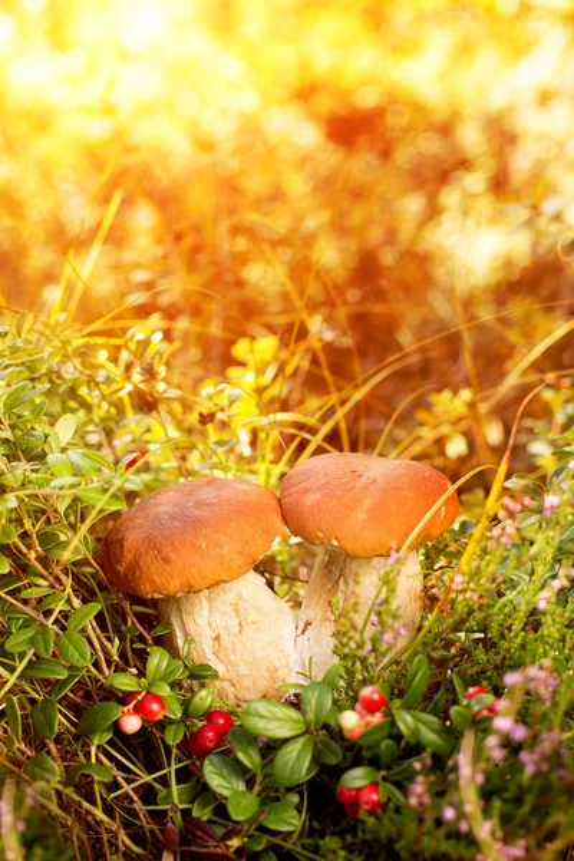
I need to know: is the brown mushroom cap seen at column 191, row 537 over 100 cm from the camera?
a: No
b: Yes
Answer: a
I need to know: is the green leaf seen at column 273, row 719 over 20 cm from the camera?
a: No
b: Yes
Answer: b
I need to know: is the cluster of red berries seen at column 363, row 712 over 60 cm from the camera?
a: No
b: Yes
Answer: a
